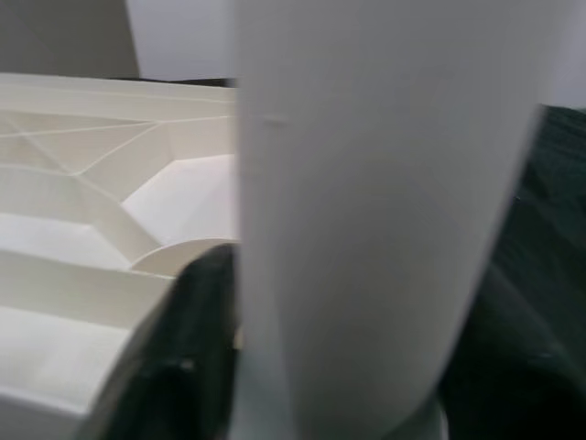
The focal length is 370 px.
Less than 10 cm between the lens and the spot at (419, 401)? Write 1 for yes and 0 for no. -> 1
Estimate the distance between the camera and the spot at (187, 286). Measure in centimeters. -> 6.8 cm.
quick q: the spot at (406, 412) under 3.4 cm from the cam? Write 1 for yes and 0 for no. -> 0
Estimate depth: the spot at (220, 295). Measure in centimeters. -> 6.6 cm or so.
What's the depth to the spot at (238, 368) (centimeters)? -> I'd estimate 6.7 cm.
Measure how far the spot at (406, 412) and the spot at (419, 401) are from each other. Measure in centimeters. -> That's roughly 0.3 cm.
